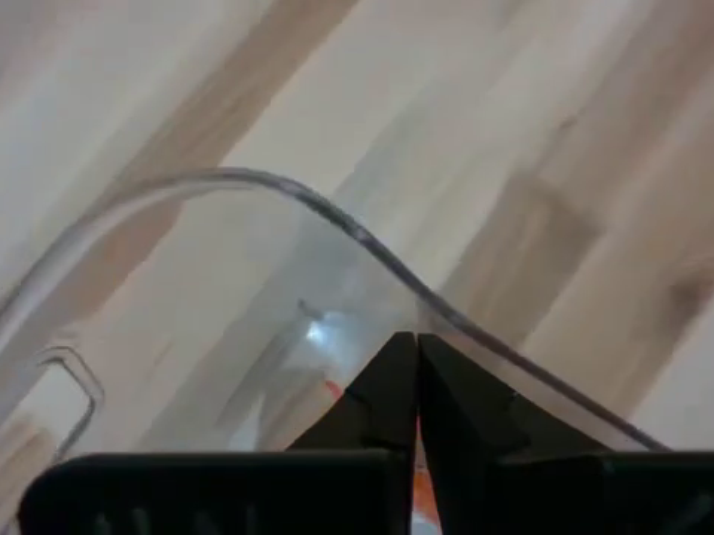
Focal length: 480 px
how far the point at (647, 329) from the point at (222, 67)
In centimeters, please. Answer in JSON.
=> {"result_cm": 21.6}
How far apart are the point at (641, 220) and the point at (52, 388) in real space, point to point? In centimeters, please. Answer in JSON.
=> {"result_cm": 25.4}
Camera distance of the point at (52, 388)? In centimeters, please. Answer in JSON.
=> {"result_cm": 19.2}
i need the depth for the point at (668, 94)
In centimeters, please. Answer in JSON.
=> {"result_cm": 21.6}
